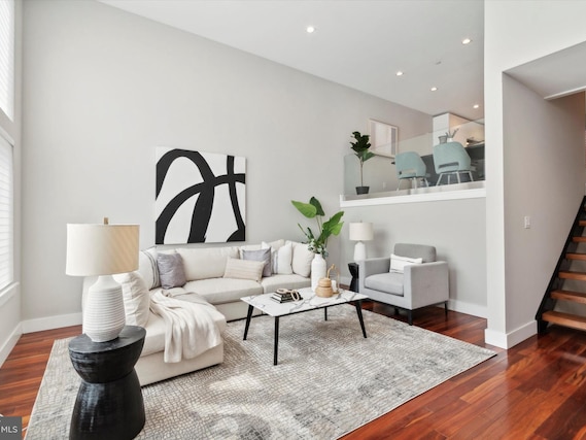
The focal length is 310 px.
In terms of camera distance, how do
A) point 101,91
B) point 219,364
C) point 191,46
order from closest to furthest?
point 219,364 → point 101,91 → point 191,46

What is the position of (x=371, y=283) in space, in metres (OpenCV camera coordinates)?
(1.01, 0.83, 4.02)

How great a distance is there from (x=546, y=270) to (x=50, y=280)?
5.58 metres

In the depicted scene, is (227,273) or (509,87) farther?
(227,273)

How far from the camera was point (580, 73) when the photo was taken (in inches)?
118

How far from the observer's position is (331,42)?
15.2 feet

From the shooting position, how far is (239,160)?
4.69 metres

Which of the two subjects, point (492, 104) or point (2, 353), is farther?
point (492, 104)

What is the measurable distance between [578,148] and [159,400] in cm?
546

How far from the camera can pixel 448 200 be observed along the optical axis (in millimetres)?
4240

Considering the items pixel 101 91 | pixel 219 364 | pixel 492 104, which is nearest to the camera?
pixel 219 364

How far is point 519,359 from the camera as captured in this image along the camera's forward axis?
2.74 meters

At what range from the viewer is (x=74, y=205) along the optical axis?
3.48 m

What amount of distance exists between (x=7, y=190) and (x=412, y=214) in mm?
4930

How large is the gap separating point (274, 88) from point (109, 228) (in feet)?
13.9

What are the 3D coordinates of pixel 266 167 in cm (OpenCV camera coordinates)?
(-45, -87, 503)

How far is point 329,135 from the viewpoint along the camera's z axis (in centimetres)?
581

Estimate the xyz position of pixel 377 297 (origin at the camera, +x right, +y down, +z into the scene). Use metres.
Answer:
(1.07, 0.98, 3.94)

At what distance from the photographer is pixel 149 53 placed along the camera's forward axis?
13.0 ft

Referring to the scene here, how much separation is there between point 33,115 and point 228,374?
346 cm

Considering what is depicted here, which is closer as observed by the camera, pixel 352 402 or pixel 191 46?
pixel 352 402

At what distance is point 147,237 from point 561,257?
5.11 m

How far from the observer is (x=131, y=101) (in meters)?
3.84
